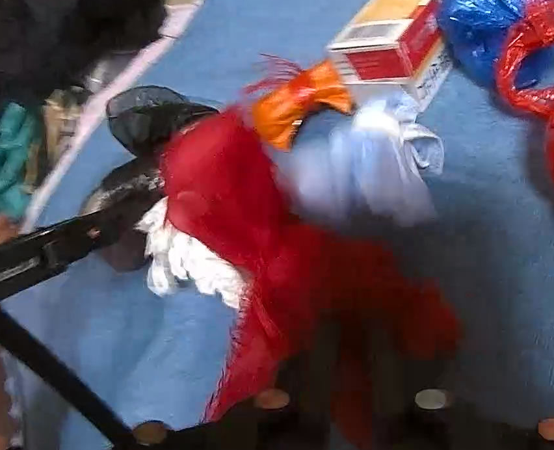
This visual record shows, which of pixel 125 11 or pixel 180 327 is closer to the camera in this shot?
pixel 180 327

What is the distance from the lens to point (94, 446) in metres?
0.180

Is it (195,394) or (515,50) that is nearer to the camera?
(515,50)

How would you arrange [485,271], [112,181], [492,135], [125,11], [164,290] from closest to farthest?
[485,271] → [492,135] → [164,290] → [112,181] → [125,11]

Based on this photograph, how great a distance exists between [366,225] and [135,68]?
54.1 centimetres

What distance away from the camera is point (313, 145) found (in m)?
0.219

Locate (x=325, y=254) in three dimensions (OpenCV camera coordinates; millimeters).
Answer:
(18, 11, 151)

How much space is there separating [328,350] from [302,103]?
169 millimetres

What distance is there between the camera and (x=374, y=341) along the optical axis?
0.099 metres

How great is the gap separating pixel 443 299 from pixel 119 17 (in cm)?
67.1

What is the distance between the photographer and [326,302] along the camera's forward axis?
13.9 cm

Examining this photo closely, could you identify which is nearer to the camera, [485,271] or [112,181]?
[485,271]

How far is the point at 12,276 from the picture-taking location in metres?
0.130

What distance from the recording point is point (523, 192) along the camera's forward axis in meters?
0.142

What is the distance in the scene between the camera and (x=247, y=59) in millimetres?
340

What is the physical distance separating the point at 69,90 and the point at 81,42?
8.2 centimetres

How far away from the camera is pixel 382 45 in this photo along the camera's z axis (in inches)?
6.87

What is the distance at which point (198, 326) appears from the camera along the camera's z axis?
0.626ft

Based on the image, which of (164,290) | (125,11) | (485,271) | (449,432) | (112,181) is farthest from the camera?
(125,11)

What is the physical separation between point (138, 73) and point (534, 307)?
1.908 feet

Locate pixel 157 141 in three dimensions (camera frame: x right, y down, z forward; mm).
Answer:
(-70, -47, 220)

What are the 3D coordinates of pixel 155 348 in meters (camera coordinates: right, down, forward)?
(-0.066, 0.064, 0.197)

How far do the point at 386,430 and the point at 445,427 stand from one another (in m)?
0.012
